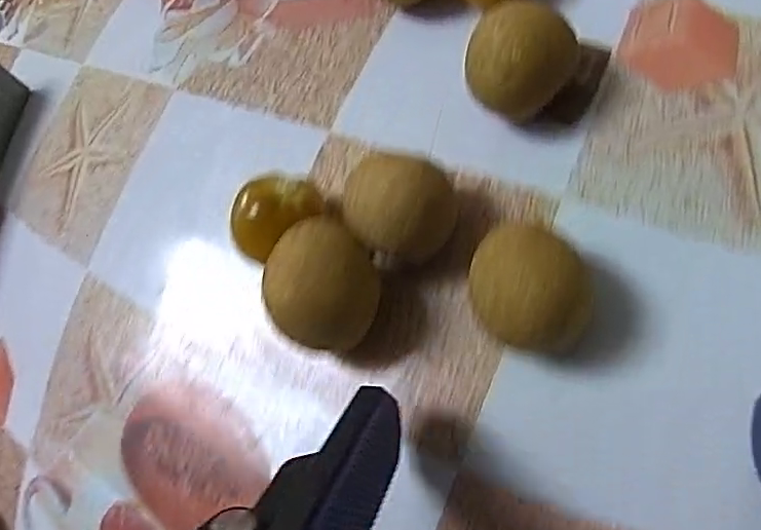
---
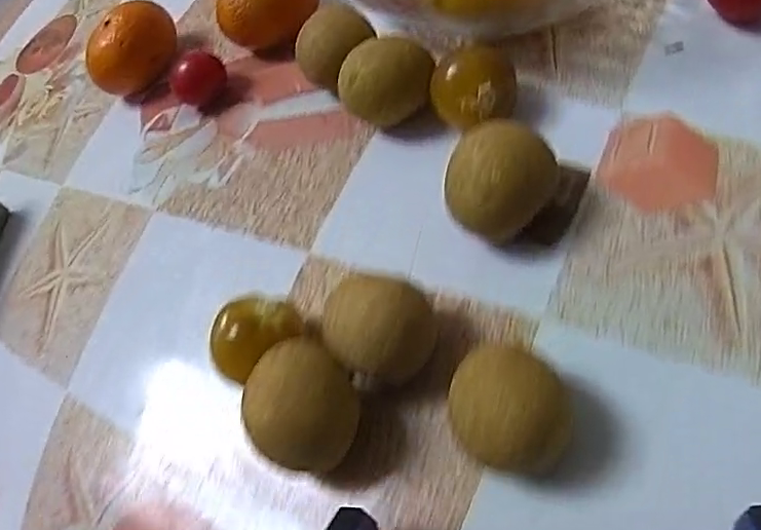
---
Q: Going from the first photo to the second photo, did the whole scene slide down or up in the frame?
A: down
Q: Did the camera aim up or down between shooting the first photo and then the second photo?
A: up
